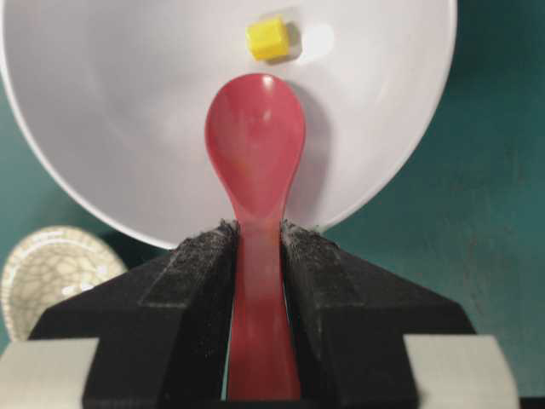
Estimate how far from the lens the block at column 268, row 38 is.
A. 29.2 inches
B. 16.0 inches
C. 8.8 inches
C.
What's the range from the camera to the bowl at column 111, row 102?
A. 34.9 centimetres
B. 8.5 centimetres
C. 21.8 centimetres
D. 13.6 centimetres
C.
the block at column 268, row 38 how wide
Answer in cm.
1.7 centimetres
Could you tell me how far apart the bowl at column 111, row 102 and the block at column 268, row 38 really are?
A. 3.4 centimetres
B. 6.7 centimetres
B.
